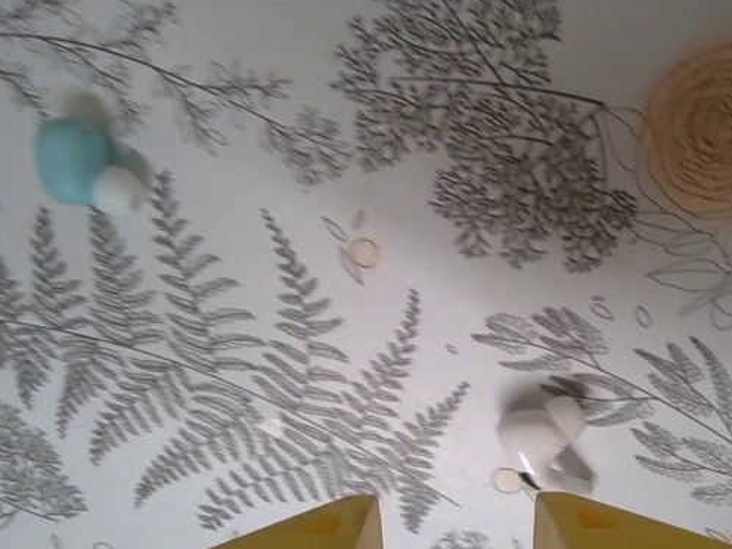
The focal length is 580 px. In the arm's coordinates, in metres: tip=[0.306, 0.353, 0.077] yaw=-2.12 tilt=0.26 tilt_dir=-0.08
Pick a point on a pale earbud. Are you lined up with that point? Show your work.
Pale earbud: pixel (543, 431)
Spot straight below the gripper: (482, 387)
Offset right in the picture ~ 0.016 m
Offset up in the picture ~ -0.011 m
Picture right, in the arm's axes = (cos(yaw), sin(yaw)) = (cos(-2.12), sin(-2.12)) = (-0.522, -0.853)
Picture up, in the arm's axes = (-sin(yaw), cos(yaw)) = (0.853, -0.522)
Move = offset right * picture right + offset up * picture up = 0.016 * (-0.522, -0.853) + (-0.011) * (0.853, -0.522) = (-0.018, -0.008) m
Goal = tip + move = (0.306, 0.353) + (-0.018, -0.008) = (0.288, 0.345) m
Length of the move = sqrt((-0.018)**2 + (-0.008)**2) = 0.01970 m
Lined up (within 0.02 m)? 0.01970 < 0.02, so yes
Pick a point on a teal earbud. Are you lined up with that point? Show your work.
Teal earbud: pixel (68, 158)
Spot straight below the gripper: (482, 387)
Offset right in the picture ~ -0.099 m
Offset up in the picture ~ 0.061 m
Picture right, in the arm's axes = (cos(yaw), sin(yaw)) = (cos(-2.12), sin(-2.12)) = (-0.522, -0.853)
Picture up, in the arm's axes = (-sin(yaw), cos(yaw)) = (0.853, -0.522)
Move = offset right * picture right + offset up * picture up = -0.099 * (-0.522, -0.853) + 0.061 * (0.853, -0.522) = (0.104, 0.053) m
Goal = tip + move = (0.306, 0.353) + (0.104, 0.053) = (0.410, 0.406) m
Length of the move = sqrt(0.104**2 + 0.053**2) = 0.117 m
Lined up (within 0.02 m)? 0.117 >= 0.02, so no
